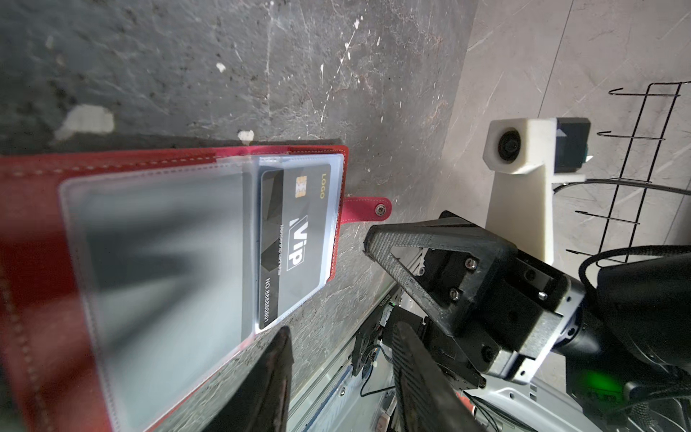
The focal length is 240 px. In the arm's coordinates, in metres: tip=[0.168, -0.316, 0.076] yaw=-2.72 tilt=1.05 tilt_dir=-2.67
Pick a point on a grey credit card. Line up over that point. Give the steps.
Grey credit card: pixel (293, 188)
Spot straight below the gripper: (243, 289)
Offset right in the image ≈ 0.037 m
Offset up in the image ≈ 0.038 m
Image right, in the arm's axes = (cos(yaw), sin(yaw)) = (cos(-2.72), sin(-2.72)) = (-0.912, -0.409)
Image up, in the arm's axes = (-sin(yaw), cos(yaw)) = (0.409, -0.912)
Move = offset right × image right + offset up × image up = 0.037 × (-0.912, -0.409) + 0.038 × (0.409, -0.912) = (-0.018, -0.050) m
Goal = tip + move = (0.168, -0.316) + (-0.018, -0.050) = (0.150, -0.366) m
Distance to move = √((-0.018)² + (-0.050)²) = 0.053 m
Lined up to begin with (within 0.02 m)? 0.053 ≥ 0.02, so no
